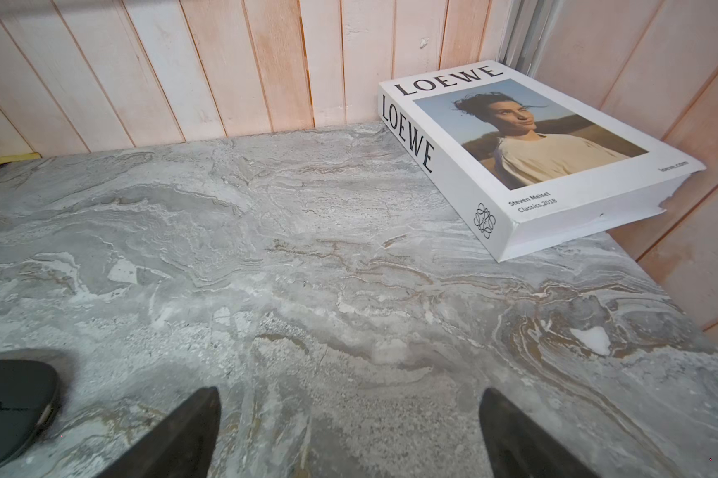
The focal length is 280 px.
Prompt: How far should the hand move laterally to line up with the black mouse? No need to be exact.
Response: It's 0.20 meters left.

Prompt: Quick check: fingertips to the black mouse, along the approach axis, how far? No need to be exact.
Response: 0.04 meters or so.

